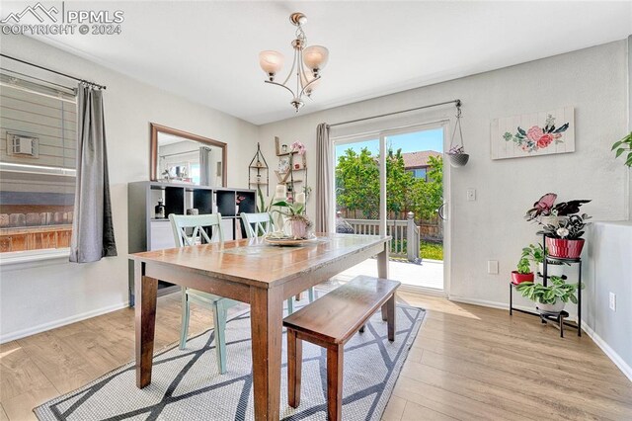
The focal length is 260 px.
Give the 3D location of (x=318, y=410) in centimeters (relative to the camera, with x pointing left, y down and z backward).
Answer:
(-1, 102, -134)

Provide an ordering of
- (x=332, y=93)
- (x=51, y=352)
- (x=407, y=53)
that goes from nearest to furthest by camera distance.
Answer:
(x=51, y=352)
(x=407, y=53)
(x=332, y=93)

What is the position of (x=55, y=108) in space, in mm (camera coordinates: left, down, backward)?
(2355, -925, -2379)

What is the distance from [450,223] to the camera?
9.75ft

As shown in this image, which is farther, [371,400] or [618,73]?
[618,73]

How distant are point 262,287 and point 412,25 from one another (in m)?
2.26

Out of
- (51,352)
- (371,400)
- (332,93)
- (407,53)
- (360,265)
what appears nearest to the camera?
(371,400)

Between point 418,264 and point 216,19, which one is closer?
point 216,19

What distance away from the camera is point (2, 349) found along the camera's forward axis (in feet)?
6.41

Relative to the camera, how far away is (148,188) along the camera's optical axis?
2.65 m

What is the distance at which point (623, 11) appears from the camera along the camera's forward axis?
190 cm

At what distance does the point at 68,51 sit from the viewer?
7.94ft

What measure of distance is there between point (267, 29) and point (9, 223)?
262 cm

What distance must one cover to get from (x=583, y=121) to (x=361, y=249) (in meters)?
2.43

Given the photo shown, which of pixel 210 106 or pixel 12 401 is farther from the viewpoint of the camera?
pixel 210 106

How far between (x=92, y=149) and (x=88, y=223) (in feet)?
2.28

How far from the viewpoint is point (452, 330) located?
2232 mm

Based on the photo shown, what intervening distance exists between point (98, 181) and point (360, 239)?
98.7 inches

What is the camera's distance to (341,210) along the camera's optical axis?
12.7 feet

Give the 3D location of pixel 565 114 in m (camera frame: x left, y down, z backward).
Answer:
(-2.28, -0.88, -2.40)

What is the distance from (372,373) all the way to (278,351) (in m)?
0.93

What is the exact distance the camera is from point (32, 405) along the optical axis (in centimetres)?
138

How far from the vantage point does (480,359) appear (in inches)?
70.8
